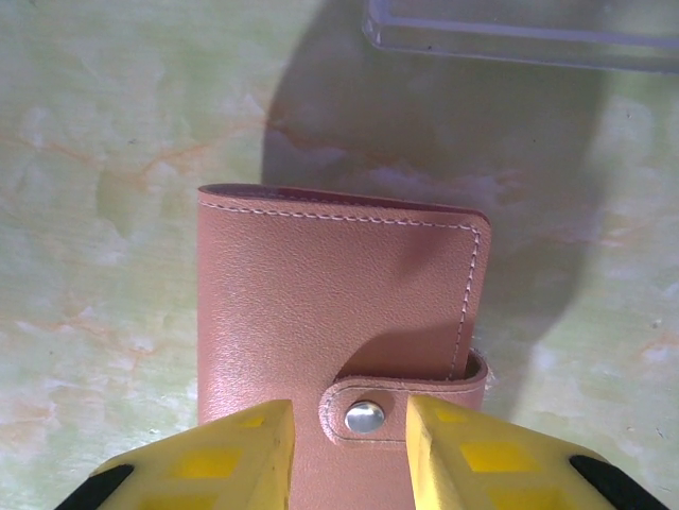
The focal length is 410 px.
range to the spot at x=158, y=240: 12.6 cm
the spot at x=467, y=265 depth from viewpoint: 9.9 cm
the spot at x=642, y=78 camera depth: 10.1 cm
